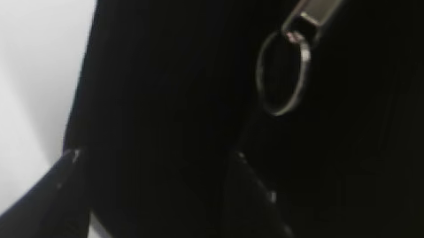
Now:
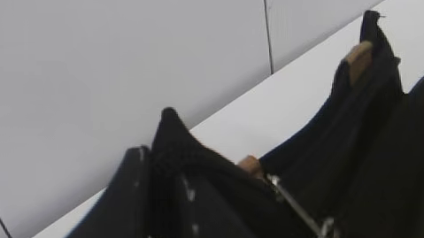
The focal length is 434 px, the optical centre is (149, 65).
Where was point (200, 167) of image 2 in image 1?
on the gripper
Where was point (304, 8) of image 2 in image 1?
out of view
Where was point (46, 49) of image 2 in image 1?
out of view
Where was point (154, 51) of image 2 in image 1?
out of view
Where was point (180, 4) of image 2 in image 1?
out of view
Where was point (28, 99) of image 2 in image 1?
out of view
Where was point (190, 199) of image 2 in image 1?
on the gripper
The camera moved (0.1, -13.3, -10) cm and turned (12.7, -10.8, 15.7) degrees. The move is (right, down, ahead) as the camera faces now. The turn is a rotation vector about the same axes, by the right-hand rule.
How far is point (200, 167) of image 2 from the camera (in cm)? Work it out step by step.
Match in image 1: it moves with the camera, so can't triangulate
Estimated depth ~ 10.5 cm
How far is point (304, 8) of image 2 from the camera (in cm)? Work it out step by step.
Match in image 1: out of view, so can't triangulate
Estimated depth ~ 66.0 cm
